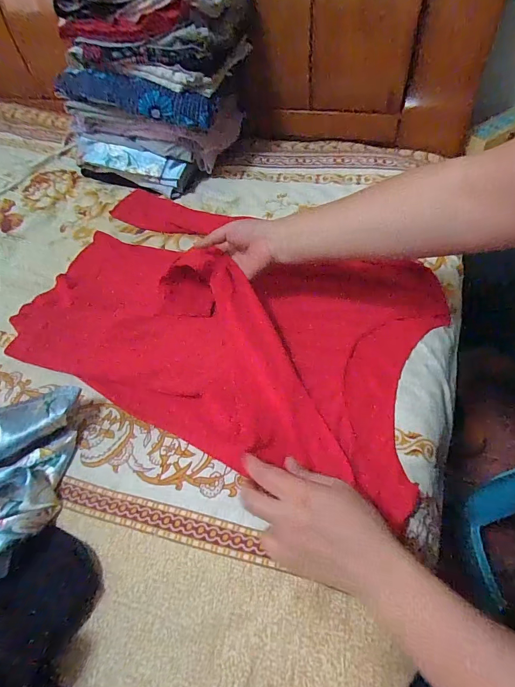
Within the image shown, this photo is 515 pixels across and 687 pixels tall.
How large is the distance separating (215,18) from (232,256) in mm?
396

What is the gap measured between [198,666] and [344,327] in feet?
1.207

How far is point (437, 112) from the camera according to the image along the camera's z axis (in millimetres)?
690

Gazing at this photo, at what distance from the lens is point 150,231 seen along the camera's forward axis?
0.644m

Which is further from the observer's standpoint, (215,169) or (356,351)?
(215,169)

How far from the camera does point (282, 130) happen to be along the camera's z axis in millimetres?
758

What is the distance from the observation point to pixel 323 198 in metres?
0.644

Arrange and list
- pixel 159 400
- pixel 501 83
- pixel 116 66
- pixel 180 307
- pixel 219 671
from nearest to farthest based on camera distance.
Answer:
pixel 219 671 < pixel 159 400 < pixel 180 307 < pixel 116 66 < pixel 501 83

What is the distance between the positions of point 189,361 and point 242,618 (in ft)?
0.875

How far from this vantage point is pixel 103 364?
0.486 m

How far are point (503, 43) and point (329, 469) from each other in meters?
0.747

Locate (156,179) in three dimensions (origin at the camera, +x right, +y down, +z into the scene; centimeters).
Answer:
(-18.6, -30.2, 67.4)

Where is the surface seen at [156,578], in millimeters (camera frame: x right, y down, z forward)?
(-91, 212, 334)

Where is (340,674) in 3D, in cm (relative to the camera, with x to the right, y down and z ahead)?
(6.4, 25.7, 28.9)

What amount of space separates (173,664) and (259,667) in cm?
7.0

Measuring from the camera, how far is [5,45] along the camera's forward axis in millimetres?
844

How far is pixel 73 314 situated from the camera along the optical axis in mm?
544

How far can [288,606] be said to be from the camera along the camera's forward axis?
0.314 m

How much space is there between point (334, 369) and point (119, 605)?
31.9 centimetres

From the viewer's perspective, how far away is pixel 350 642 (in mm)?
300

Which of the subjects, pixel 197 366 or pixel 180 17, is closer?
pixel 197 366

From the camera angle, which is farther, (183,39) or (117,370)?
(183,39)

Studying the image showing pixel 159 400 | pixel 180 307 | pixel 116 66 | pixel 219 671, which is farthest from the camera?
pixel 116 66
